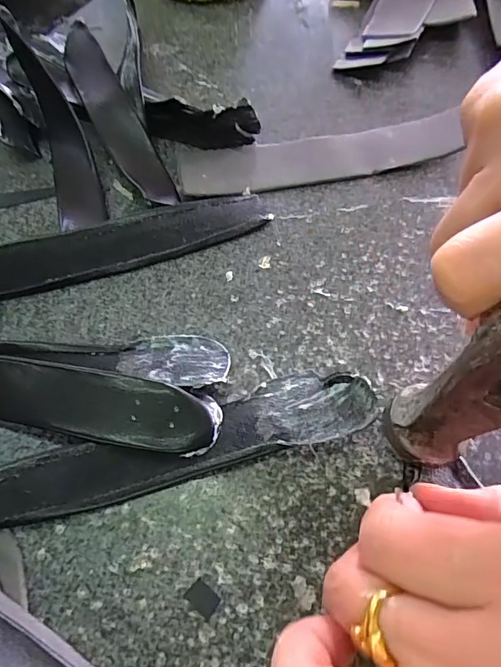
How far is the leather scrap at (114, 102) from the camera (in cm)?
26.6
